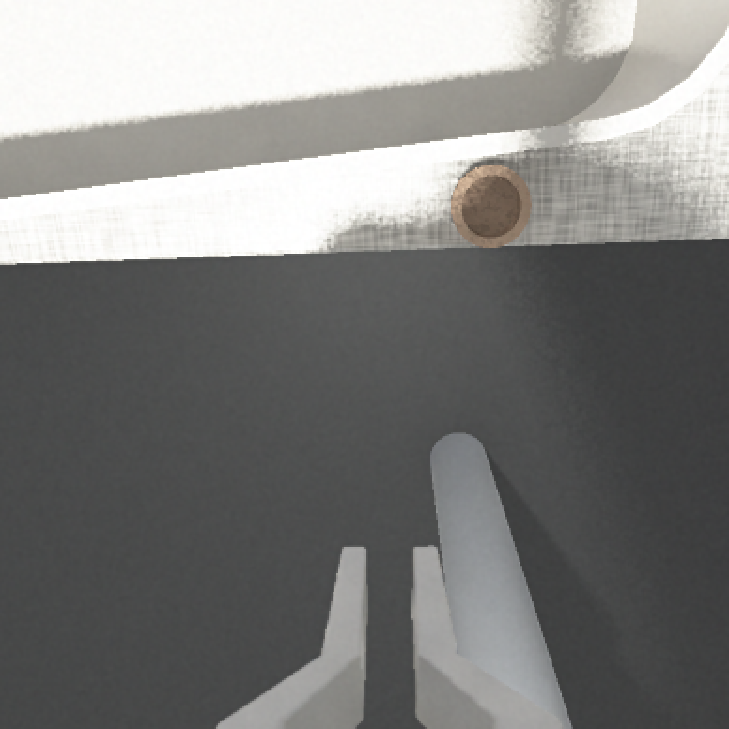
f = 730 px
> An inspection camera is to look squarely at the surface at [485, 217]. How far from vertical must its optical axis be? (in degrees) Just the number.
0
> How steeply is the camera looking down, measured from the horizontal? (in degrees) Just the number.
74
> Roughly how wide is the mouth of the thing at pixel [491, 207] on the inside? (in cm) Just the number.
2.5
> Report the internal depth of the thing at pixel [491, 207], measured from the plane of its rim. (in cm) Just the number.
1.0
